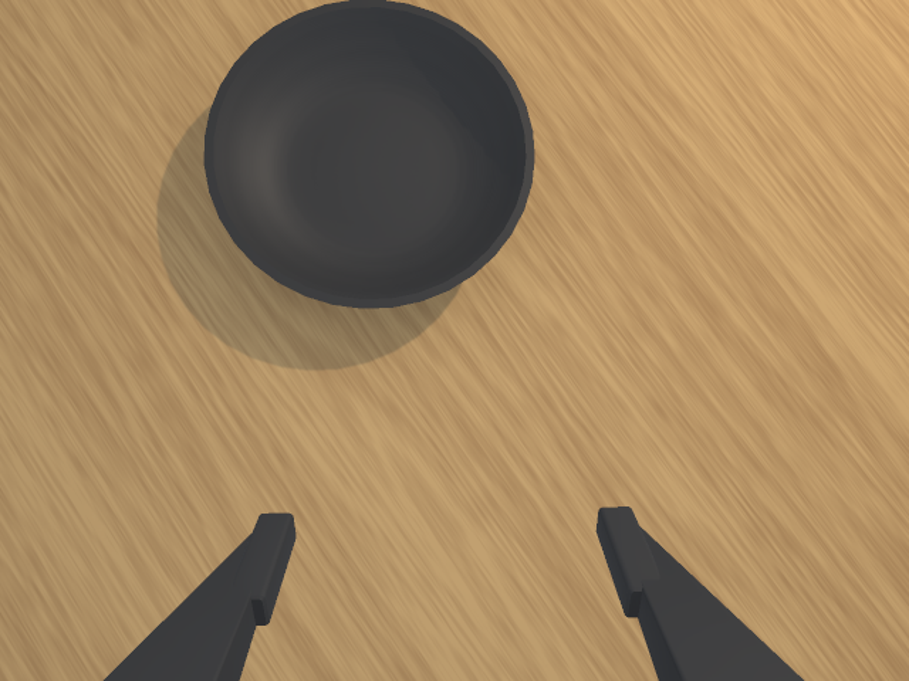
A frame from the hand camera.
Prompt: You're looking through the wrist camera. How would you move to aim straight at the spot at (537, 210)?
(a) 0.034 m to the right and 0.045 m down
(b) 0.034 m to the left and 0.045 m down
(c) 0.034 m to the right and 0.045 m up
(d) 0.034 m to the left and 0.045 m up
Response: c

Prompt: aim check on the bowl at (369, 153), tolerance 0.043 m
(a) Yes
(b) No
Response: b

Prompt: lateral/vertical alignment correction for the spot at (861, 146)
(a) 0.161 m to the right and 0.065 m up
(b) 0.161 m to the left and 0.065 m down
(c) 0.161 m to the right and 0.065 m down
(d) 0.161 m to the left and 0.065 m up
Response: a

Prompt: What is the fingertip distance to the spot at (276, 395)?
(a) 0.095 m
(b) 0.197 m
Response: a

